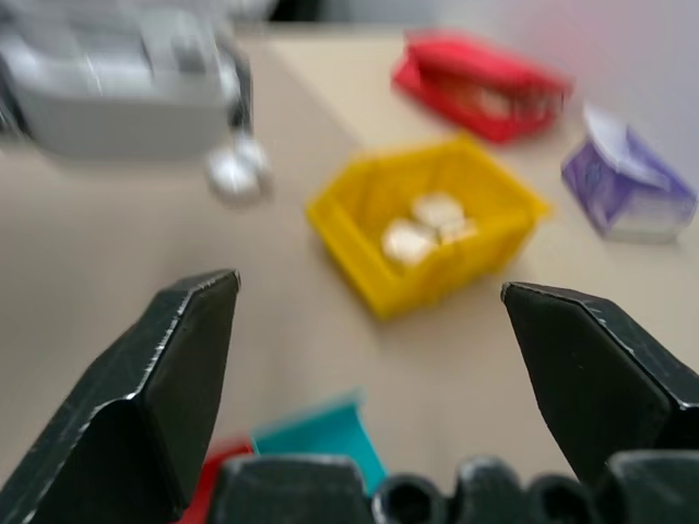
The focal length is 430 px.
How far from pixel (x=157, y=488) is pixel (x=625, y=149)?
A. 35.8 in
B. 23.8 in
B

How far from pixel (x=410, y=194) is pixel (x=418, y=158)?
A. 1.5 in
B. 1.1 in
A

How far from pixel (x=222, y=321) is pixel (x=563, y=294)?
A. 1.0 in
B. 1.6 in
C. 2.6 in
C

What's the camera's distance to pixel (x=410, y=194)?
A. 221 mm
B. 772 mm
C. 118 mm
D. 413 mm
D

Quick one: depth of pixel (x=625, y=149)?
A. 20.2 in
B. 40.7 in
A

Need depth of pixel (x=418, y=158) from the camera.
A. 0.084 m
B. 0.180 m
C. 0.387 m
C

